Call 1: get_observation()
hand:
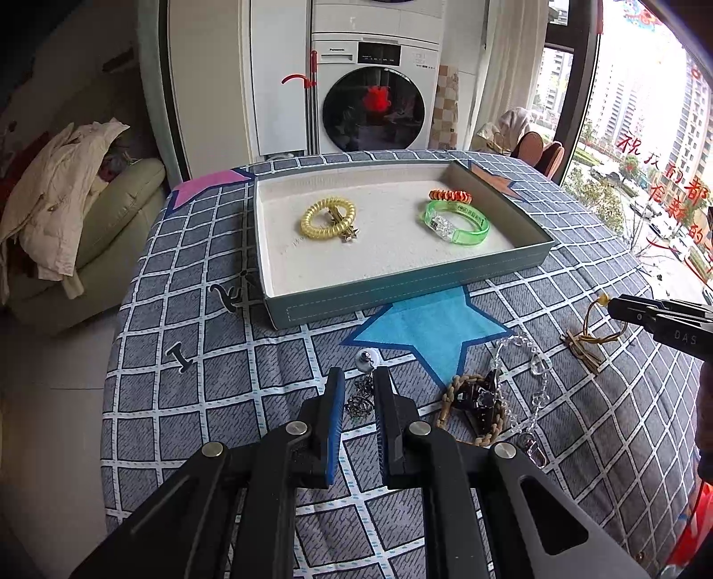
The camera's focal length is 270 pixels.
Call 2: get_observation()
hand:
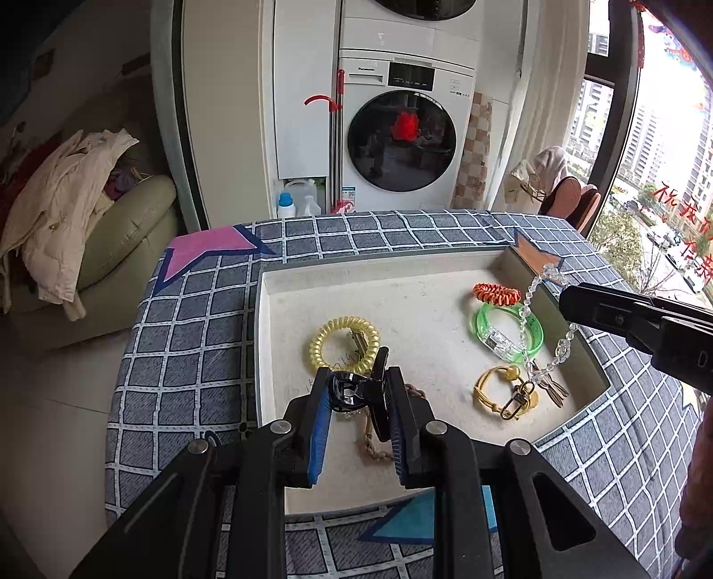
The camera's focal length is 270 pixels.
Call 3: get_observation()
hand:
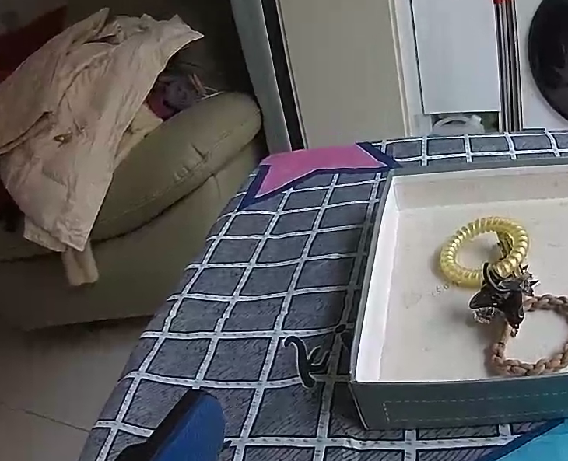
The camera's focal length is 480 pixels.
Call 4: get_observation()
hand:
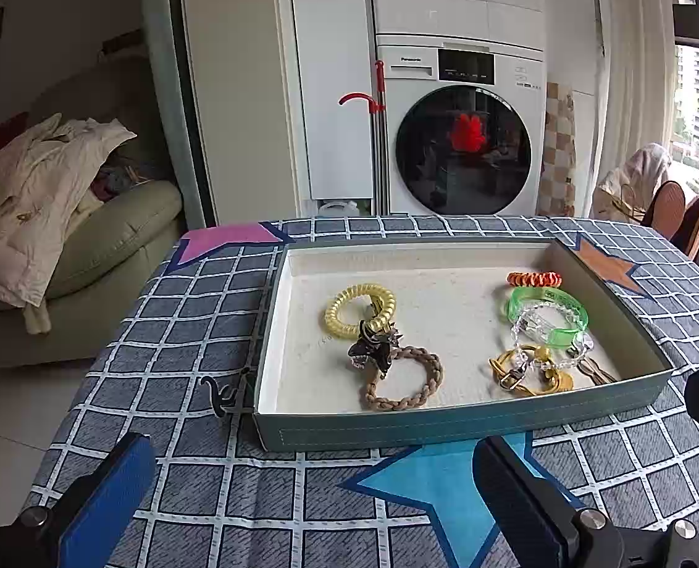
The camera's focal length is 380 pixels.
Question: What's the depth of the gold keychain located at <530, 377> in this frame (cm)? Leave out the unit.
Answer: 25

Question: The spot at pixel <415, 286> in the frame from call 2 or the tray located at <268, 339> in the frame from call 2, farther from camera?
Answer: spot at pixel <415, 286> in the frame from call 2

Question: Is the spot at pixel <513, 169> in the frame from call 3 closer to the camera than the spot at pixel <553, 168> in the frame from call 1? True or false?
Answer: True

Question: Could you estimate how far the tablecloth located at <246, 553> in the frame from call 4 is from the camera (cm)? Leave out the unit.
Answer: 15

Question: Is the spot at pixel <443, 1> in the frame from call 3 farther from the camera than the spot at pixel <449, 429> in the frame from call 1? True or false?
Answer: True

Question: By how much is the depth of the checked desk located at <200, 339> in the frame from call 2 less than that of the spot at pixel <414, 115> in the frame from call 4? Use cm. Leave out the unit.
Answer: 96

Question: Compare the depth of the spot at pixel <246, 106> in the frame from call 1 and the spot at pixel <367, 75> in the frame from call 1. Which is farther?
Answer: spot at pixel <367, 75> in the frame from call 1

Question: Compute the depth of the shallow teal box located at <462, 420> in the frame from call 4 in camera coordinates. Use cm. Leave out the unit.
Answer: 19

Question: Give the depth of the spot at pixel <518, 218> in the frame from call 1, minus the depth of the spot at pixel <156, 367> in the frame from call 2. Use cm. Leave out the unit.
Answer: 8

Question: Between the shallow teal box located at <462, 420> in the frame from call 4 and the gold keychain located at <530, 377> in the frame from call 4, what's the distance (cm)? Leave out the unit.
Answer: 9

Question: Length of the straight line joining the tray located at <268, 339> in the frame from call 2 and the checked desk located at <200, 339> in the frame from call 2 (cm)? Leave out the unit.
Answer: 7

